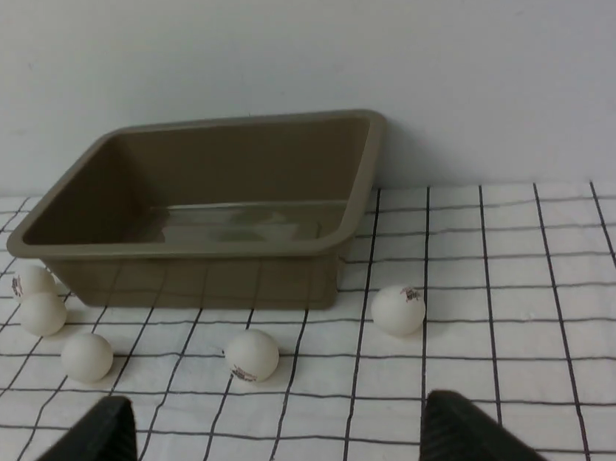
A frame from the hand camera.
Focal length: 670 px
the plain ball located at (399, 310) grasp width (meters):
0.039
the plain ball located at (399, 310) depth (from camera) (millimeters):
481
